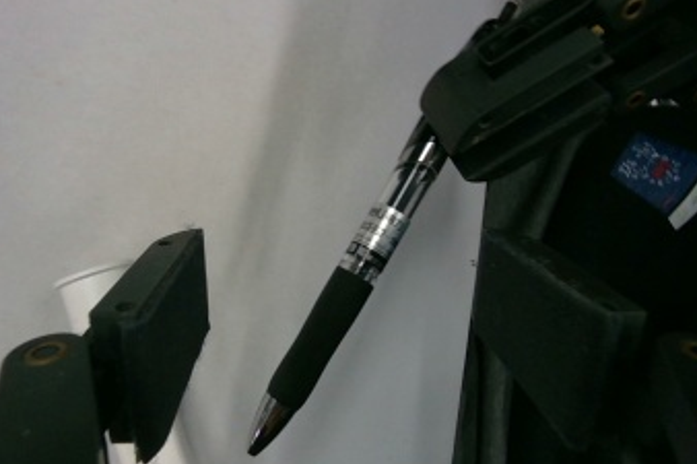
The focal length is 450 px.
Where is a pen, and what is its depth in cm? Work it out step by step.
Location: (345, 293)
Edges: (329, 282), (364, 302)
Size in pixels = sqrt((364 - 329)**2 + (302 - 282)**2) = 40 px
Physical size ~ 1.1 cm
Distance = focal length * physical size / size in pixels = 450 * 1.1 / 40 = 12.4 cm
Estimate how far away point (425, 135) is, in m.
0.122
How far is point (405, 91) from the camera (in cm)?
20.4
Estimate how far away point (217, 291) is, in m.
0.172
